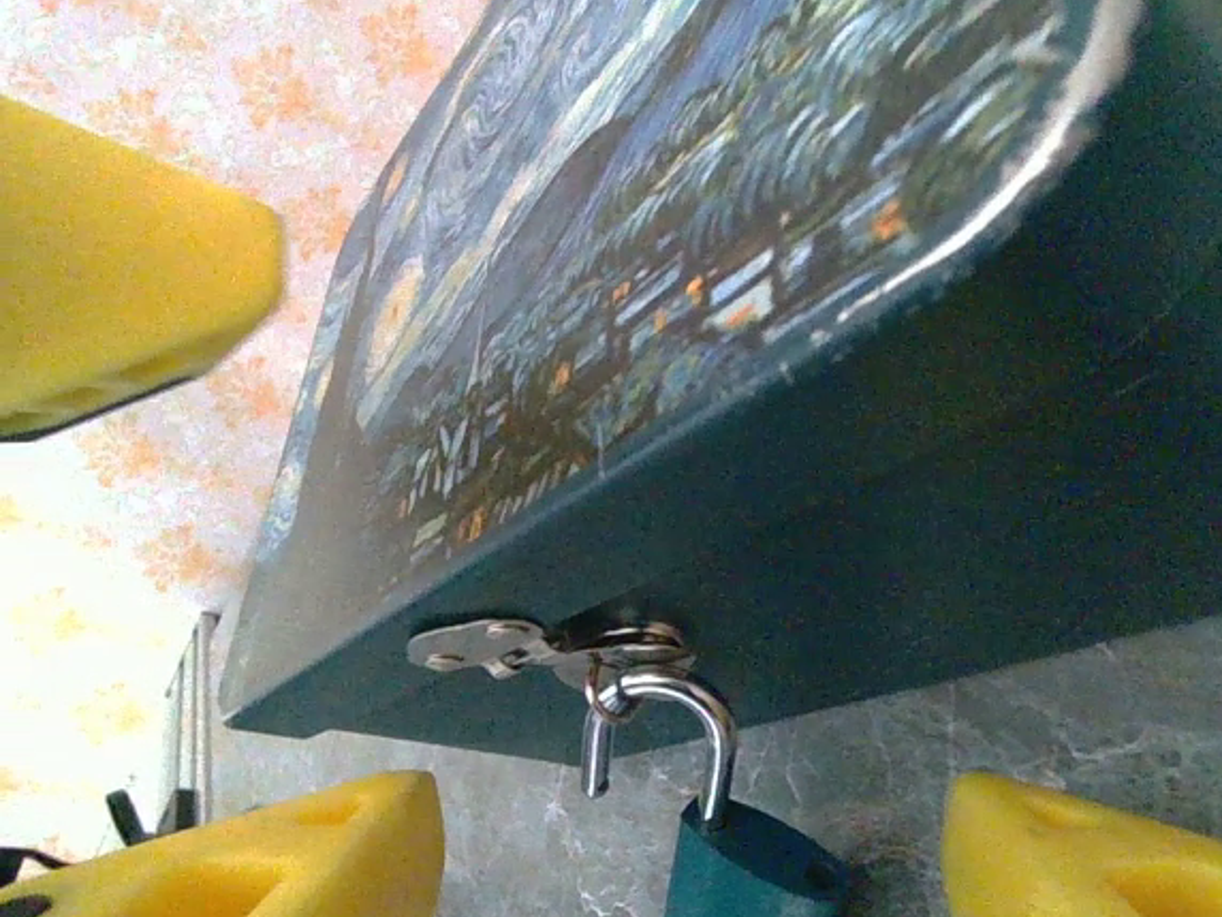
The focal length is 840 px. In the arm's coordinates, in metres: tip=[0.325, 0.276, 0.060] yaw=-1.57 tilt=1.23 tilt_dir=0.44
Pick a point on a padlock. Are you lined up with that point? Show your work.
Padlock: at (753, 907)
Going straight down, the gripper lands at: (926, 852)
Error right in the picture: about -0.014 m
Error up in the picture: about -0.008 m
Picture right, in the arm's axes = (cos(yaw), sin(yaw)) = (cos(-1.57), sin(-1.57)) = (0.001, -1.000)
Picture up, in the arm's axes = (-sin(yaw), cos(yaw)) = (1.000, 0.001)
Move = error right * picture right + error up * picture up = -0.014 * (0.001, -1.000) + (-0.008) * (1.000, 0.001) = (-0.008, 0.014) m
Target = tip + move = (0.325, 0.276) + (-0.008, 0.014) = (0.317, 0.290) m
Length of the move = sqrt((-0.008)^2 + 0.014^2) = 0.016 m
Lined up (within 0.02 m)? 0.016 < 0.02, so yes
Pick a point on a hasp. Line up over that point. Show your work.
Hasp: at (535, 642)
Going straight down, the gripper lands at: (926, 852)
Error right in the picture: about -0.006 m
Error up in the picture: about 0.017 m
Picture right, in the arm's axes = (cos(yaw), sin(yaw)) = (cos(-1.57), sin(-1.57)) = (0.001, -1.000)
Picture up, in the arm's axes = (-sin(yaw), cos(yaw)) = (1.000, 0.001)
Move = error right * picture right + error up * picture up = -0.006 * (0.001, -1.000) + 0.017 * (1.000, 0.001) = (0.017, 0.006) m
Target = tip + move = (0.325, 0.276) + (0.017, 0.006) = (0.342, 0.282) m
Length of the move = sqrt(0.017^2 + 0.006^2) = 0.018 m
Lined up already (within 0.02 m)? 0.018 < 0.02, so yes
